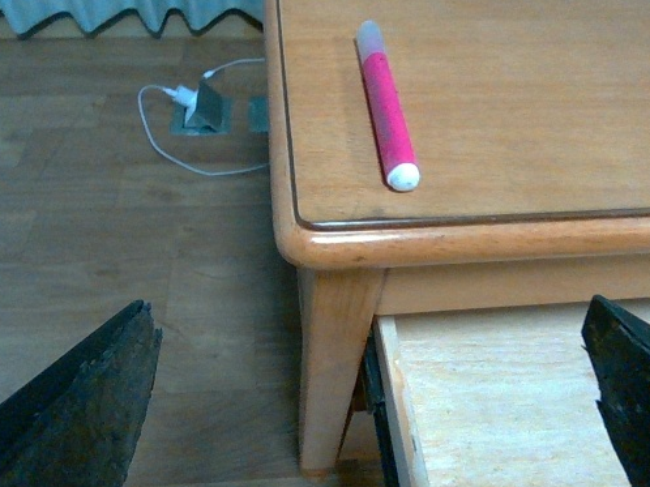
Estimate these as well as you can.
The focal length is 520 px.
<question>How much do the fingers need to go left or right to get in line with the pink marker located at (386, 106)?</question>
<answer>1.1 inches right</answer>
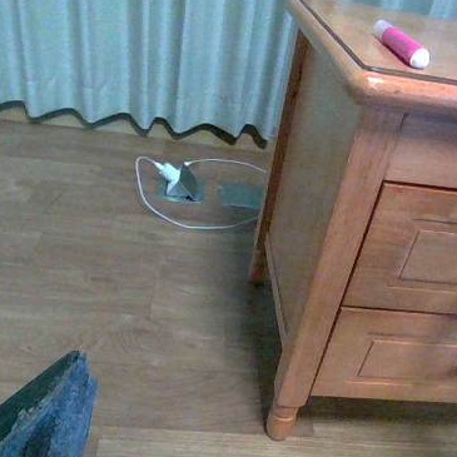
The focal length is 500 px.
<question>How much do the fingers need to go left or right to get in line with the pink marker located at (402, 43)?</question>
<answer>5.1 inches right</answer>
